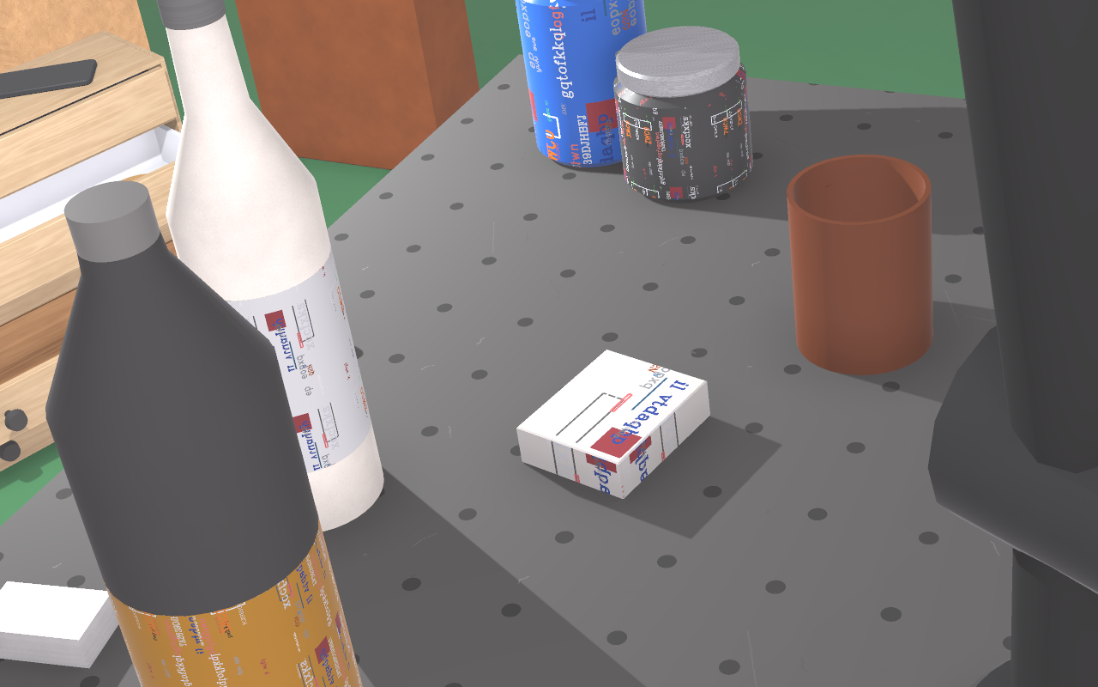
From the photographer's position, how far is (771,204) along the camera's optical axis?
1185mm

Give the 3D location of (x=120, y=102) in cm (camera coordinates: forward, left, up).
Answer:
(228.8, 55.1, 31.0)

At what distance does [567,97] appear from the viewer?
4.028 feet

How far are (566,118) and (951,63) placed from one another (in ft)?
6.009

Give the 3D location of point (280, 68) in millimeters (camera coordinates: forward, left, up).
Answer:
(2852, 431, 441)

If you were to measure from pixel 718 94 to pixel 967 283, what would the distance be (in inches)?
8.20

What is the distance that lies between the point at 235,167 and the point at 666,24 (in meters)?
2.427

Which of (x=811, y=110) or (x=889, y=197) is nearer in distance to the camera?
(x=889, y=197)

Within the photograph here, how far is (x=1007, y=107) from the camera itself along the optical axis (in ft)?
1.714

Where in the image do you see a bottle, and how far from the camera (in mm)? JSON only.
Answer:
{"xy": [268, 255], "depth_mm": 865}

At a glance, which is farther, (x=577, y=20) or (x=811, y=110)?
(x=811, y=110)

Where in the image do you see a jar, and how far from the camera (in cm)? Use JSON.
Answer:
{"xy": [683, 114], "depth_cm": 115.9}

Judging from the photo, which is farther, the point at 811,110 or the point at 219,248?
the point at 811,110

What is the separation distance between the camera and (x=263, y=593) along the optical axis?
68.1cm

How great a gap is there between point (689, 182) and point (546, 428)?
0.284 metres

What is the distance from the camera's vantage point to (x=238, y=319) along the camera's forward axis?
664 mm

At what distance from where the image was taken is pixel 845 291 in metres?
0.983

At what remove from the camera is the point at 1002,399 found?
0.633m

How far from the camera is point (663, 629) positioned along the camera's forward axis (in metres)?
0.860
